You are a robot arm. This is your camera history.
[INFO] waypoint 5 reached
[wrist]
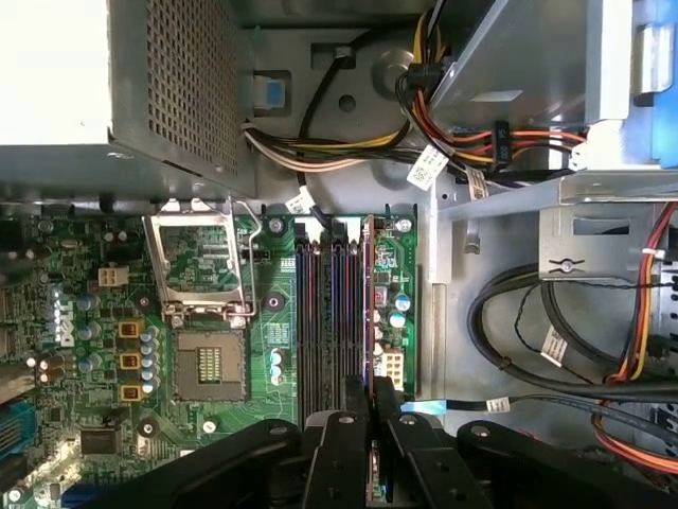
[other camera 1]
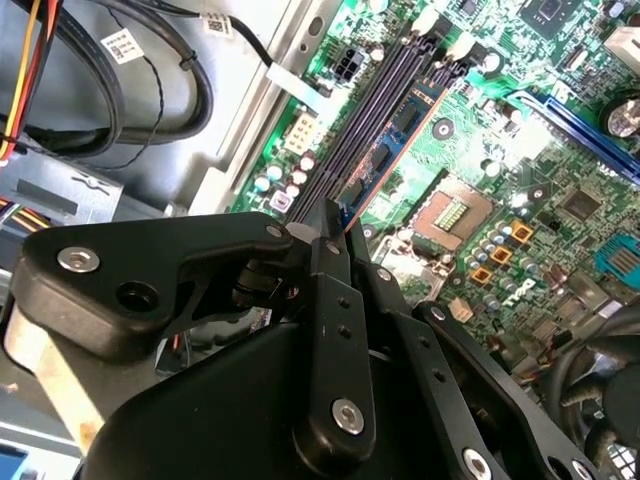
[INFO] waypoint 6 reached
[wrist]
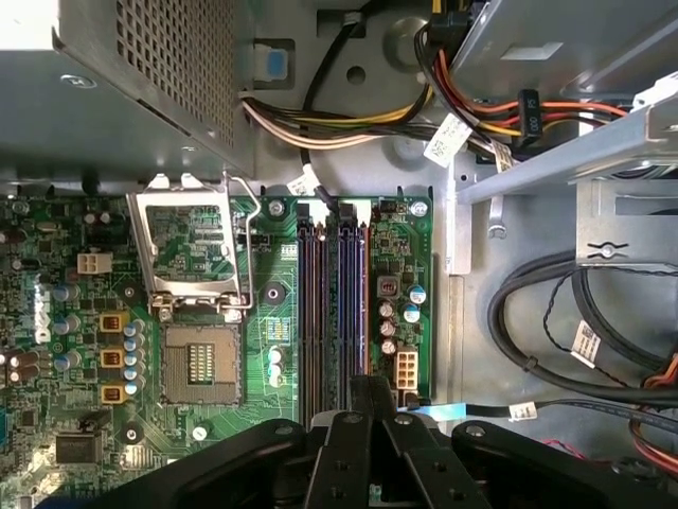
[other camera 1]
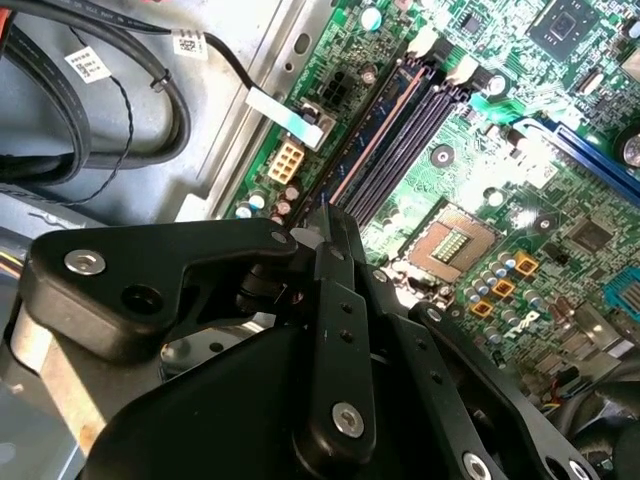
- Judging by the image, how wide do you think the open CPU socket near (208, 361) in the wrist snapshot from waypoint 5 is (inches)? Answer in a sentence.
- The open CPU socket near (208, 361) in the wrist snapshot from waypoint 5 is approximately 1.5 inches in width.
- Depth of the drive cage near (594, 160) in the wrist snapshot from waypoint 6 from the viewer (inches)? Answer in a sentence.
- From the lens, the drive cage near (594, 160) in the wrist snapshot from waypoint 6 is about 3.8 inches away.
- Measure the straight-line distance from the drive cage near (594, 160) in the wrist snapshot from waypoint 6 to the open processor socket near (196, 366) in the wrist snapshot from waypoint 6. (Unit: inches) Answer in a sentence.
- The vector from the drive cage near (594, 160) in the wrist snapshot from waypoint 6 to the open processor socket near (196, 366) in the wrist snapshot from waypoint 6 has a length of 7.7 inches.
